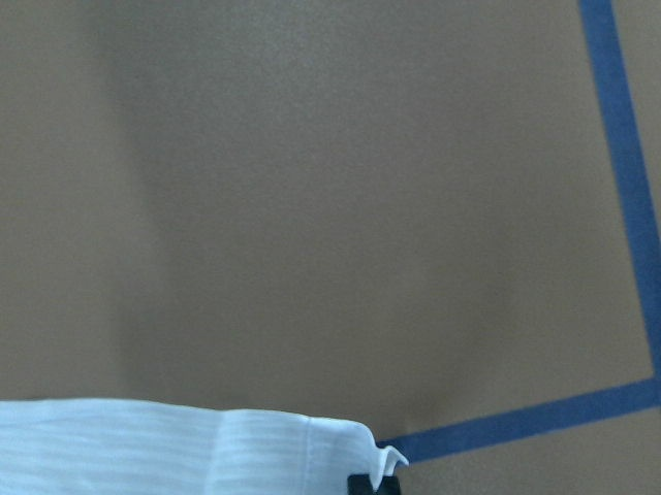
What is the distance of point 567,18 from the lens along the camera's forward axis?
0.487 feet

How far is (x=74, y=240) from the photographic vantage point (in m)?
0.154

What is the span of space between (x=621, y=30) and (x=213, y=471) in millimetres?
190

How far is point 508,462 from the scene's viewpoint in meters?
0.156

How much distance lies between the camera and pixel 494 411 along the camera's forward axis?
0.509 ft

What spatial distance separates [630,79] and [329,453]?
0.152 meters

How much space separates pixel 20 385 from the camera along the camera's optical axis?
0.157 metres

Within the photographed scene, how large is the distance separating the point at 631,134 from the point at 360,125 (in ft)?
0.279

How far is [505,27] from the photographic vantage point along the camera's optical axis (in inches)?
5.86

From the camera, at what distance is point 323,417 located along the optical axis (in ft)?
0.511

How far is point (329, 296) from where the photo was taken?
0.505 ft

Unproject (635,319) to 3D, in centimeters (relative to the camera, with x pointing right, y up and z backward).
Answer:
(9.7, -2.4, -15.3)

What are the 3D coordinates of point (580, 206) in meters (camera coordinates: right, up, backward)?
(0.079, 0.012, -0.151)

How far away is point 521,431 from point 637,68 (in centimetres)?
12.1

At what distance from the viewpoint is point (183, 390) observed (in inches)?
6.16

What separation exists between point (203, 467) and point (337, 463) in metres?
0.043

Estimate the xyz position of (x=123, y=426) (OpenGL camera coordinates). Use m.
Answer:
(-0.068, -0.059, -0.156)
